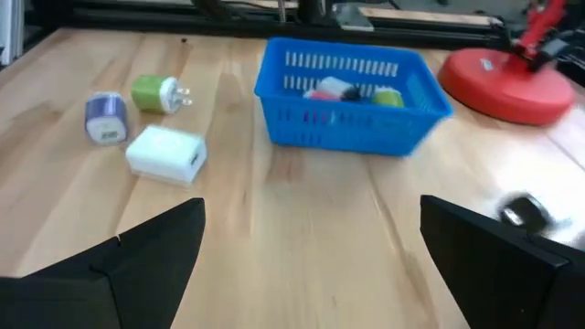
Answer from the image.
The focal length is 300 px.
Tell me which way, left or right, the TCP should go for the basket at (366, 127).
right
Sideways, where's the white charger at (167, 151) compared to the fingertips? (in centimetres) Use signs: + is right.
-10.2
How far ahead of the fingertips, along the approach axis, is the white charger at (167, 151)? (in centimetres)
11.3
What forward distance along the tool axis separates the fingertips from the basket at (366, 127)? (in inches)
5.4
